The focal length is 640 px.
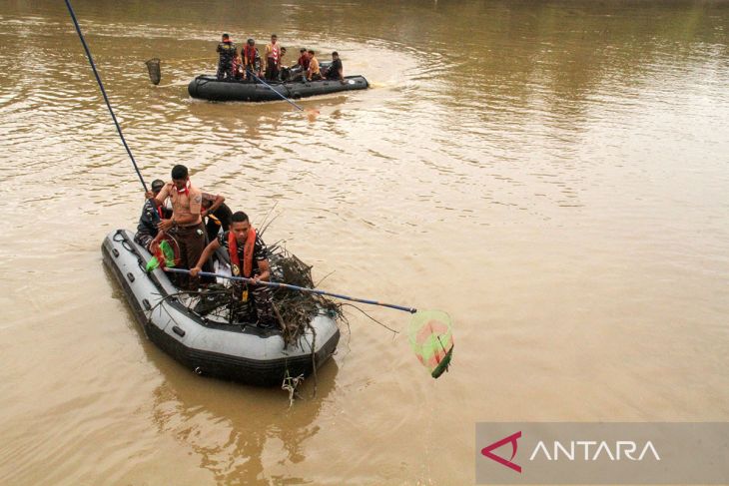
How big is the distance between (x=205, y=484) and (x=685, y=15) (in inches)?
1508

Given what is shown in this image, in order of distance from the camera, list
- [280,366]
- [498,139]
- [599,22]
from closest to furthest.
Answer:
[280,366]
[498,139]
[599,22]

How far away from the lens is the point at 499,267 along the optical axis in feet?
27.2

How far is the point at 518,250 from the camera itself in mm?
8742

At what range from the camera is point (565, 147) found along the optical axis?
43.2 ft

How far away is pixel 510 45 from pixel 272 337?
22748 mm

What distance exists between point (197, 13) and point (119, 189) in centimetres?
2247

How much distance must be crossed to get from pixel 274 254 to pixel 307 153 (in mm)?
5960

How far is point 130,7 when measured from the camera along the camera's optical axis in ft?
98.8

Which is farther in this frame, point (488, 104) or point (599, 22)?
point (599, 22)

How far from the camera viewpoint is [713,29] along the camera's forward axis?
3122 centimetres

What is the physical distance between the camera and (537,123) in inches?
586

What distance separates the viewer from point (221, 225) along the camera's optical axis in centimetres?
743

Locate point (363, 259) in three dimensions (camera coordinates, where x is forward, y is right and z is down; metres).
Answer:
(8.34, -0.02, 0.22)

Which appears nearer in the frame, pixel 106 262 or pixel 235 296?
pixel 235 296

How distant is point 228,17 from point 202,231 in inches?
1019

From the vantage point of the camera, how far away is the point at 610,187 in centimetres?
1116

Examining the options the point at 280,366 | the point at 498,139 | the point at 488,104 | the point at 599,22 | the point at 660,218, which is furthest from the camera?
the point at 599,22

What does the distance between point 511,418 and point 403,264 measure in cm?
296

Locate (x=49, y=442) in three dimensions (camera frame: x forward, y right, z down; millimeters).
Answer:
(5270, -2591, 1643)

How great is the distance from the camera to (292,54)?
22688 mm

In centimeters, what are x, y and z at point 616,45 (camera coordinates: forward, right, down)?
(2617, 1030, -808)

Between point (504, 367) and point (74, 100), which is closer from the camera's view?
point (504, 367)
